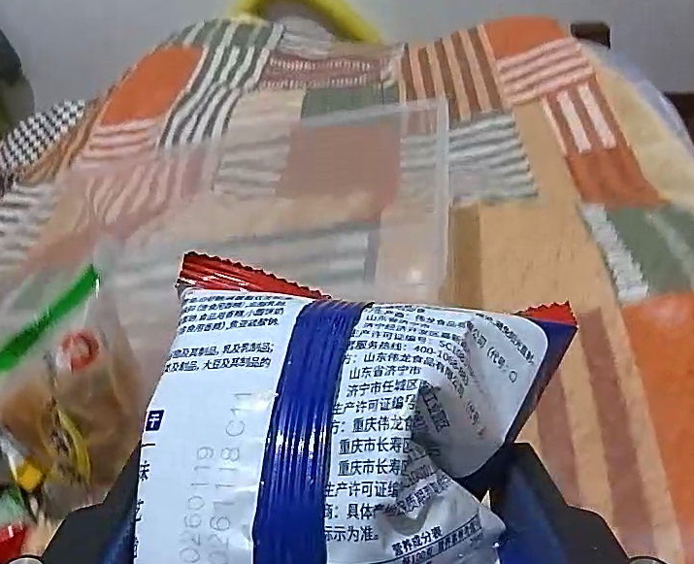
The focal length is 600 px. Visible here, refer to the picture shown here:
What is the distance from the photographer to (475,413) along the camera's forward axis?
0.096 metres

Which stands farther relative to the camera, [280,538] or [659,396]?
[659,396]

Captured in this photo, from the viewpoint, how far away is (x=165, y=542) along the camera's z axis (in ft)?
0.261

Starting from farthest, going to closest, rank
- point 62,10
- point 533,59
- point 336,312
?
point 62,10 > point 533,59 > point 336,312

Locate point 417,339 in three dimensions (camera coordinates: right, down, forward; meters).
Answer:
(0.011, 0.009, 0.095)

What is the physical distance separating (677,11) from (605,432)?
167.2cm

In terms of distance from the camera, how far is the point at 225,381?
0.093 m

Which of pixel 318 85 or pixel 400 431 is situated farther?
pixel 318 85

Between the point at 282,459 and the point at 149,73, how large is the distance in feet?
2.781

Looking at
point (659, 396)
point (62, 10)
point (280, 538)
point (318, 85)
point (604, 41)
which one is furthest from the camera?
point (62, 10)

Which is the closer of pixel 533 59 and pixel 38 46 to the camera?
pixel 533 59

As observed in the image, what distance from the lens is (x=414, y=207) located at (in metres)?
0.349

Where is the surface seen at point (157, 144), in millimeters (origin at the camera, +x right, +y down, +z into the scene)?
(-228, -169, 689)

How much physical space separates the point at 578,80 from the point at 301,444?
0.594m

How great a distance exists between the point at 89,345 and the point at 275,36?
781 millimetres

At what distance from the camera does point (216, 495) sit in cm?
8.2

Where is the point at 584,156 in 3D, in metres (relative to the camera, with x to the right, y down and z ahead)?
(0.210, -0.112, 0.494)

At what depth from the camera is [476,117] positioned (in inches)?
23.69

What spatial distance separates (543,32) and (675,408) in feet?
1.902

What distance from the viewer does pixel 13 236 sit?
0.621m

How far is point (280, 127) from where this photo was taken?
1.084 feet

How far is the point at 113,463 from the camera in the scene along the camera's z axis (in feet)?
0.664

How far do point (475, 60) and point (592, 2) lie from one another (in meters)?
1.036
